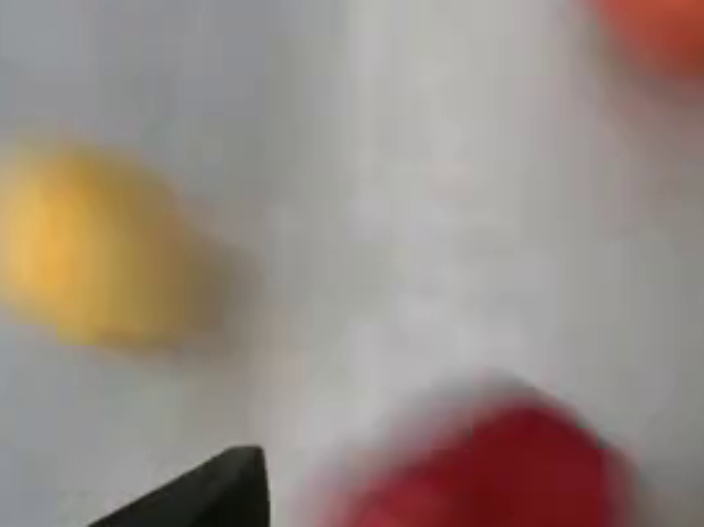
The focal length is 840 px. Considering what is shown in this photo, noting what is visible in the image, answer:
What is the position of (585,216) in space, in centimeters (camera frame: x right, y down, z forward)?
(7.2, -1.4, 25.5)

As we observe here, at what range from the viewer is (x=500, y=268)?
0.257 metres

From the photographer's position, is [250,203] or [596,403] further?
[250,203]

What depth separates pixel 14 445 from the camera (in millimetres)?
278

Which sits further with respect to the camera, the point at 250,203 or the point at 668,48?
the point at 250,203

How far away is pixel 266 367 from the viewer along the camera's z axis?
266 millimetres

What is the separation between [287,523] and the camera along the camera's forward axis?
0.250 metres

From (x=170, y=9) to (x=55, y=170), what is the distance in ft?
0.290

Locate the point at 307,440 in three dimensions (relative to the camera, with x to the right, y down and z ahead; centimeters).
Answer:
(-1.3, 5.4, 25.6)

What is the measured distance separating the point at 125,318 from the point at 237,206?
5.3 centimetres

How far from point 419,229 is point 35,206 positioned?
0.111m

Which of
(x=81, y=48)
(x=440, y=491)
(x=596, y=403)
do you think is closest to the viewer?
(x=440, y=491)

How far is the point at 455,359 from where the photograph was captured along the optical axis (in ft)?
0.827

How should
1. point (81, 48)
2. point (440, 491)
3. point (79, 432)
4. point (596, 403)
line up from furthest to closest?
point (81, 48) > point (79, 432) > point (596, 403) > point (440, 491)

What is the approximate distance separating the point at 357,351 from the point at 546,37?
0.119 metres

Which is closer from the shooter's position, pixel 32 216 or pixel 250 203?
pixel 32 216

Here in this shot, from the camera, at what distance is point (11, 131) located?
312mm

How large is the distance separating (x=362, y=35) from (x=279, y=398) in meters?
0.125

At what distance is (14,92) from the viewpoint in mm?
317

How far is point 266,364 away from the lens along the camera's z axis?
266 mm

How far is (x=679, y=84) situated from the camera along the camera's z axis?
26.0 centimetres

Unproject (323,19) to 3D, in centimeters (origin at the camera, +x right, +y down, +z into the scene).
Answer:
(-0.9, -8.2, 29.7)

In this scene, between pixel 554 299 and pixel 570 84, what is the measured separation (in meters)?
0.071
